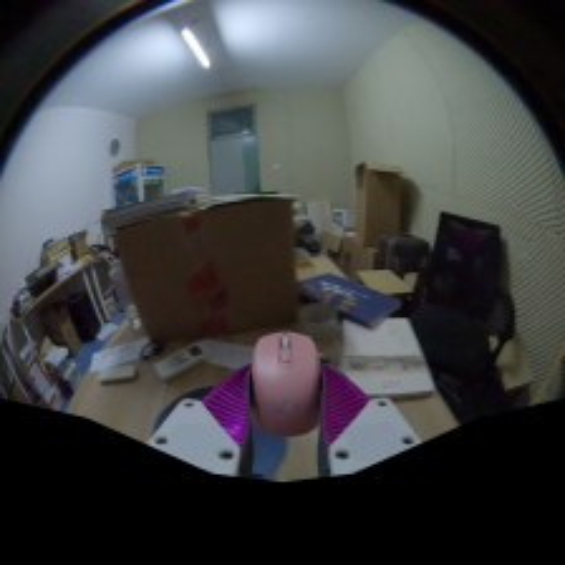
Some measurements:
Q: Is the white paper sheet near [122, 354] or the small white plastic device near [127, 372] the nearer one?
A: the small white plastic device
